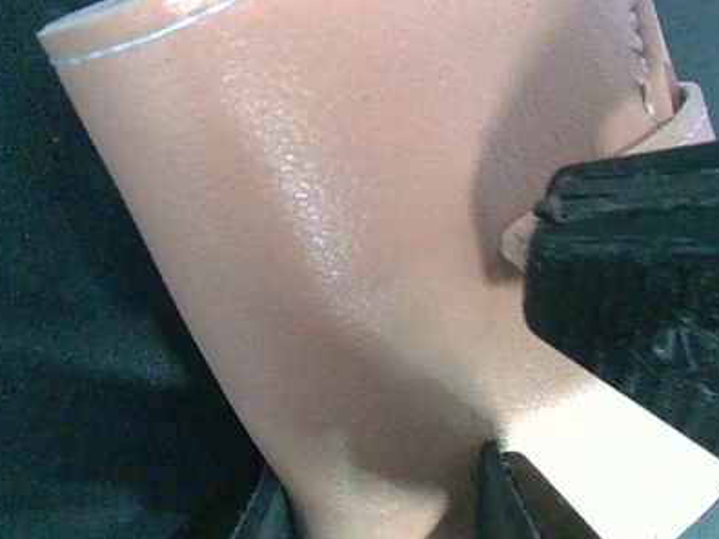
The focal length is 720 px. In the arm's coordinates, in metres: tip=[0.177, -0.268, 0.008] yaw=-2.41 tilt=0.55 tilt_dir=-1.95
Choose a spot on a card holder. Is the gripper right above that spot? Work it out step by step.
Card holder: pixel (344, 215)
Going straight down, the gripper lands at: (386, 485)
Error right in the image ≈ -0.011 m
Error up in the image ≈ 0.040 m
Image right, in the arm's axes = (cos(yaw), sin(yaw)) = (cos(-2.41), sin(-2.41)) = (-0.744, -0.668)
Image up, in the arm's axes = (-sin(yaw), cos(yaw)) = (0.668, -0.744)
Move = error right * image right + error up * image up = -0.011 * (-0.744, -0.668) + 0.040 * (0.668, -0.744) = (0.035, -0.022) m
New position = tip + move = (0.177, -0.268) + (0.035, -0.022) = (0.212, -0.290) m
Distance to move = sqrt(0.035^2 + (-0.022)^2) = 0.041 m
Lined up (within 0.02 m)? 0.041 >= 0.02, so no
